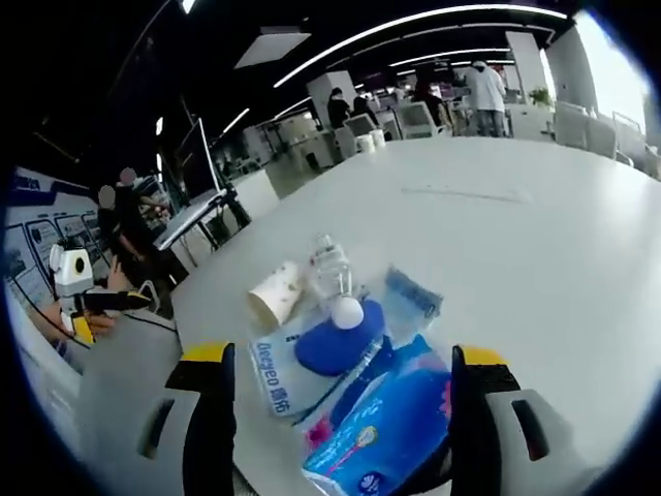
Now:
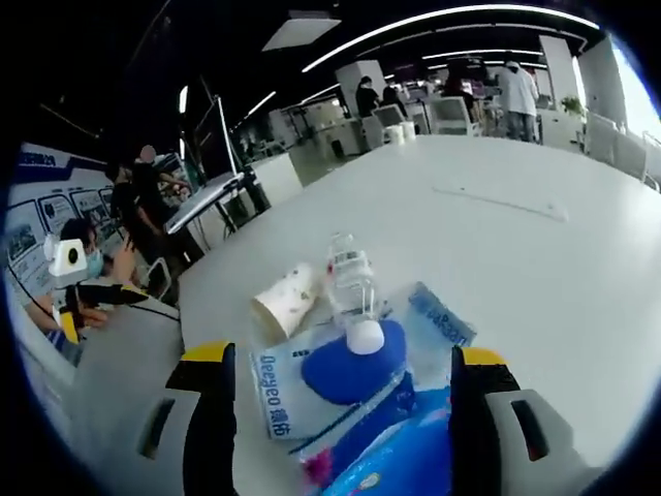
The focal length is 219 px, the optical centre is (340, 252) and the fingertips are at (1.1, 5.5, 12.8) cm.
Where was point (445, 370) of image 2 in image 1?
[421, 334]
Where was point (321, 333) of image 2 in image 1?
[310, 318]
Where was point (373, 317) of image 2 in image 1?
[352, 295]
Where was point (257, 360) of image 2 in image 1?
[254, 347]
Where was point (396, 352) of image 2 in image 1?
[374, 323]
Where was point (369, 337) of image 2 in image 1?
[350, 312]
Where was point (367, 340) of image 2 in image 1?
[348, 315]
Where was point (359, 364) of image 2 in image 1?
[345, 338]
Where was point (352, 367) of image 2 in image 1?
[339, 341]
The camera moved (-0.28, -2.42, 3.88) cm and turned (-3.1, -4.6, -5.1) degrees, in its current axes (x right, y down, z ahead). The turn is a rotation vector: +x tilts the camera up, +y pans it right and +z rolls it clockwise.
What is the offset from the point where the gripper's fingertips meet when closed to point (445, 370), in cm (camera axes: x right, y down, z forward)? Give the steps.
Match in image 1: (421, 334)
Lens distortion: too large to triangulate
Depth ~ 15.2 cm
Right of the camera ~ 9.0 cm
Down from the camera ~ 10.2 cm
From the fingertips = (right, down, depth) - fingertips = (9.0, 10.2, 15.2) - (1.1, 5.5, 12.8) = (7.9, 4.7, 2.4) cm
Would the fingertips close on that exact spot? no
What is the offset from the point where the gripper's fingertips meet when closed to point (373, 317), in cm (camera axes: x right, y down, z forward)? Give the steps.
Match in image 1: (352, 295)
Lens distortion: too large to triangulate
Depth ~ 22.3 cm
Right of the camera ~ 3.5 cm
Down from the camera ~ 6.9 cm
From the fingertips = (right, down, depth) - fingertips = (3.5, 6.9, 22.3) - (1.1, 5.5, 12.8) = (2.4, 1.4, 9.5) cm
Would the fingertips close on that exact spot? no
